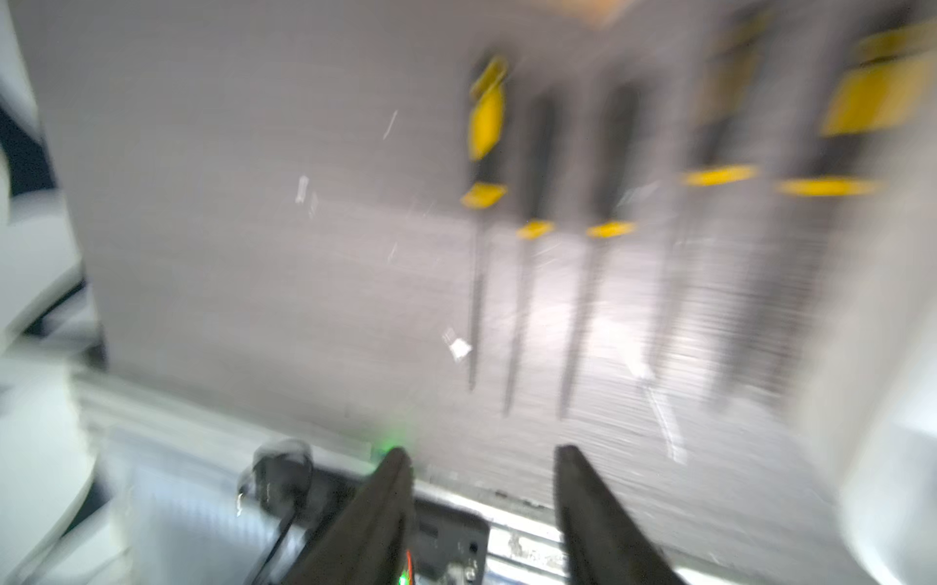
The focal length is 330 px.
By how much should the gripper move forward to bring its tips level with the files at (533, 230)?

About 3.9 inches.

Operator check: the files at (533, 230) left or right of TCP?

Right.

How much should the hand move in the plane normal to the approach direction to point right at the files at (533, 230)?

1.1 inches to the right / 1.3 inches up.

